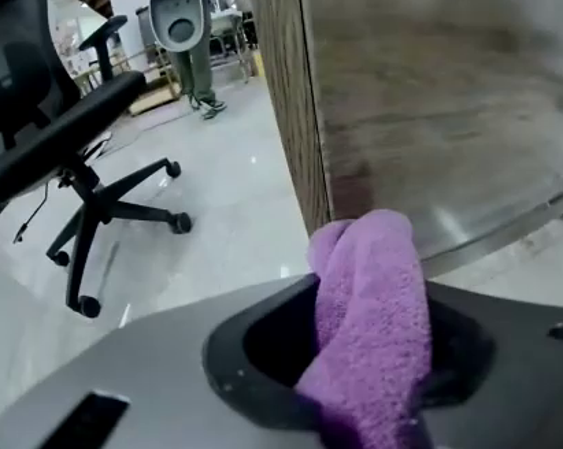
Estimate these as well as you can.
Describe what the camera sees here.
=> A fuzzy purple cloth is held at a dark gripper in the foreground, with a black office chair on a shiny pale floor, a wood-grain panel, and a person standing in the background.
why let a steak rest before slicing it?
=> Resting helps the meat hold on to its juices, so less runs out when you cut it.
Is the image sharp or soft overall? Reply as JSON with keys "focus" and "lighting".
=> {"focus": "soft", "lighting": "bright"}
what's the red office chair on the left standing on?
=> The office chair is black, not red, and it's standing on a shiny pale floor.
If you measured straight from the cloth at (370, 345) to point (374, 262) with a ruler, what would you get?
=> Point (374, 262) lies at a distance from the cloth at (370, 345) of about 3.1 centimeters.
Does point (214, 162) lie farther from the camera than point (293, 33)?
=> yep
